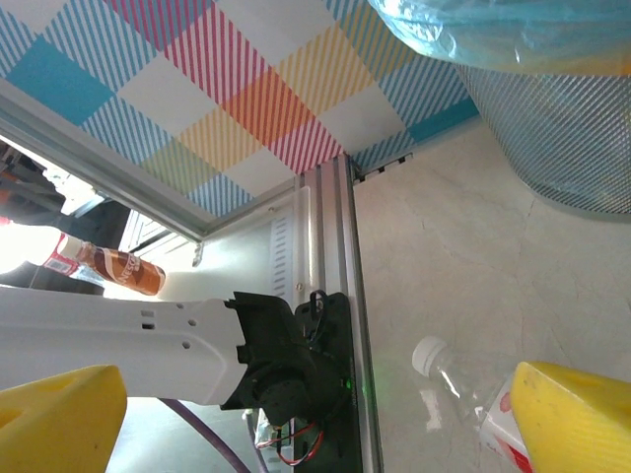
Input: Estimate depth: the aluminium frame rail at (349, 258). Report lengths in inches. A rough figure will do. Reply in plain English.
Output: Looking through the camera, the aluminium frame rail at (349, 258) is about 18 inches away.
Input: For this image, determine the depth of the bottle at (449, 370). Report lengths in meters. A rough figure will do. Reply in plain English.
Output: The bottle at (449, 370) is at a depth of 0.31 meters.
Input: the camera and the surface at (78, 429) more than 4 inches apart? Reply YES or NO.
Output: NO
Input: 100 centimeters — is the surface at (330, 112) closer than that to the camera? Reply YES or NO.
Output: YES
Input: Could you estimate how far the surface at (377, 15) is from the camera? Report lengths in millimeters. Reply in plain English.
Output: The camera is separated from the surface at (377, 15) by 395 millimeters.
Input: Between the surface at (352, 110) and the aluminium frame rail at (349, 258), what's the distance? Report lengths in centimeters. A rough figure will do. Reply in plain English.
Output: The surface at (352, 110) and the aluminium frame rail at (349, 258) sit about 19 centimeters from each other.
